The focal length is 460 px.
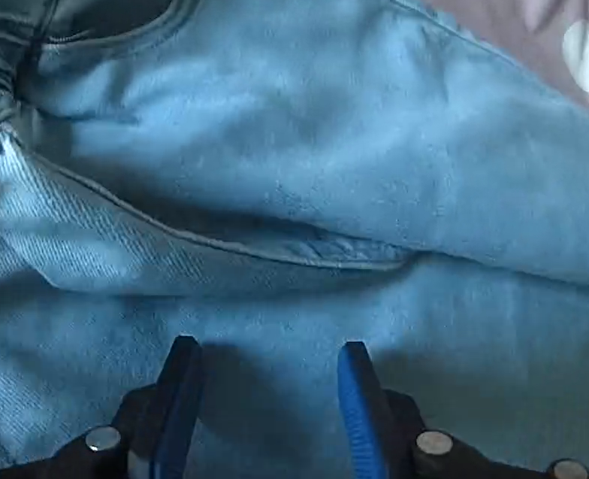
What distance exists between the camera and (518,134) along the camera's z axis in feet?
0.61

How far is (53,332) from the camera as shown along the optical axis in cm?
10.5

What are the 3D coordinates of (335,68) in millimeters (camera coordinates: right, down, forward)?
(16, -64, 166)

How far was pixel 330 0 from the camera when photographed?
18.0 centimetres

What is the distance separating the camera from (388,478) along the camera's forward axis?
0.234 ft

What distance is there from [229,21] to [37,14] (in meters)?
0.07

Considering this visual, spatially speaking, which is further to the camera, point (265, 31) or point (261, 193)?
point (265, 31)

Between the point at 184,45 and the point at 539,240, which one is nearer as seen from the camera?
the point at 184,45

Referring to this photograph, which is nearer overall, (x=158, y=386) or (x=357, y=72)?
(x=158, y=386)

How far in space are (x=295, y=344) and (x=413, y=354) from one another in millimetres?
43

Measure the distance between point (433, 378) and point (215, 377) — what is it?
0.07m

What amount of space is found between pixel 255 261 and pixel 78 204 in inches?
2.01

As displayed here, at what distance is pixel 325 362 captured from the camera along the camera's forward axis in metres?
0.13

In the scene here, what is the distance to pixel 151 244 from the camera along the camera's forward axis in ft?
0.35

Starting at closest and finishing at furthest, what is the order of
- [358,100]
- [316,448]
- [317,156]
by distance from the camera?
[316,448] → [317,156] → [358,100]

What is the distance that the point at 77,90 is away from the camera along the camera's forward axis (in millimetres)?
126

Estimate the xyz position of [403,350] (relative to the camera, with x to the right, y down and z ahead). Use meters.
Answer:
(0.036, 0.036, 0.146)

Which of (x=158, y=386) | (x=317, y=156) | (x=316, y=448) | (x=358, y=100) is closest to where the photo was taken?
(x=158, y=386)

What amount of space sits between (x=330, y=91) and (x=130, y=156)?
0.08 m

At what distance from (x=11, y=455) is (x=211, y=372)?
5.8cm

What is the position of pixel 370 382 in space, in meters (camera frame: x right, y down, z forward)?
(0.017, 0.033, 0.101)

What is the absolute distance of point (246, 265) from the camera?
126mm

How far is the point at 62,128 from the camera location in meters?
0.12
